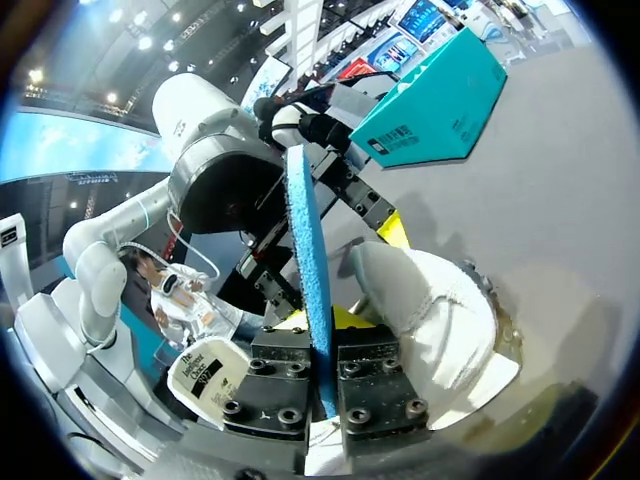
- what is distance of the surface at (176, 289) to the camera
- 1142 mm.
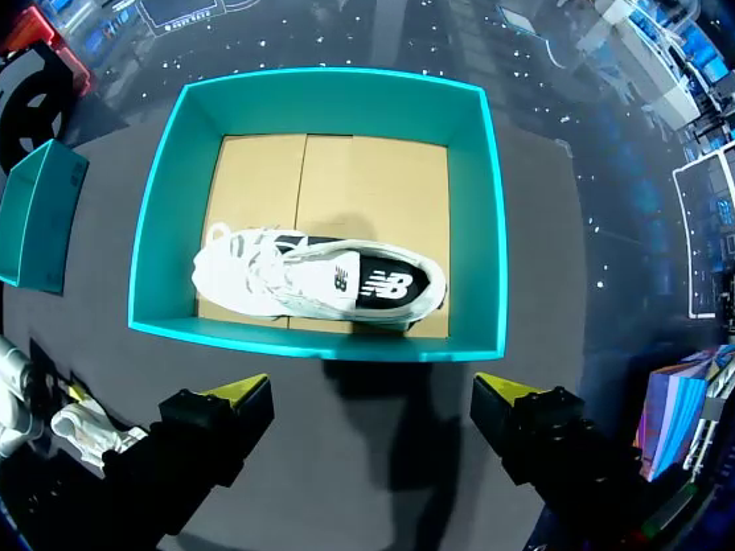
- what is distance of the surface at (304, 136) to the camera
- 377 mm.
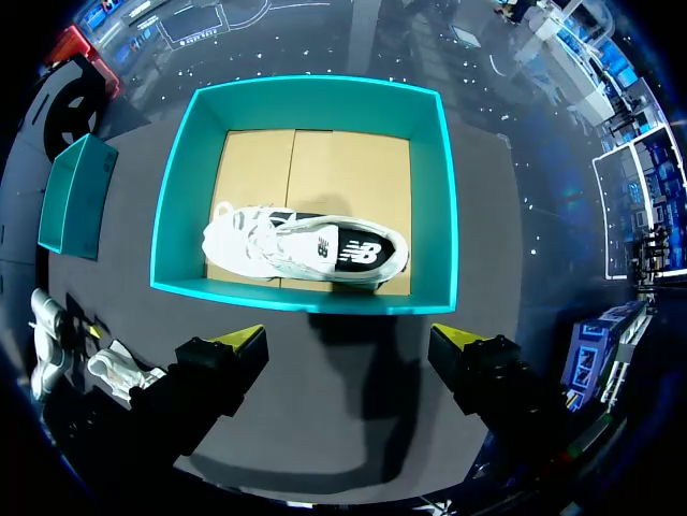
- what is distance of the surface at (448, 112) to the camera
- 414 mm.
